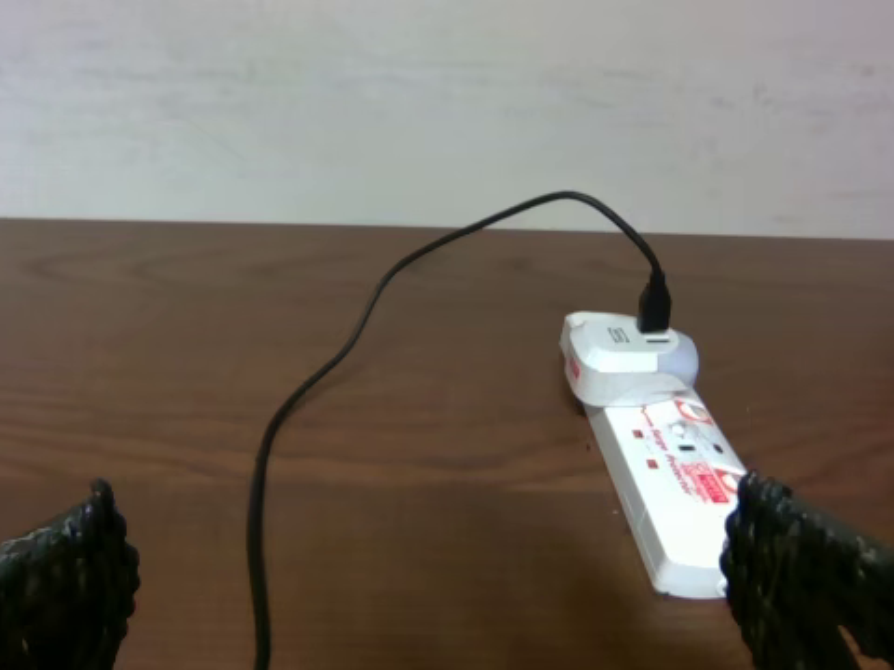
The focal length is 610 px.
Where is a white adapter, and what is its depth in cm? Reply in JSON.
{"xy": [675, 466], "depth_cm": 30.2}
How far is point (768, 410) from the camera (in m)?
0.382
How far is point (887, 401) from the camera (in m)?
0.392
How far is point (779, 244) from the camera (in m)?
0.602
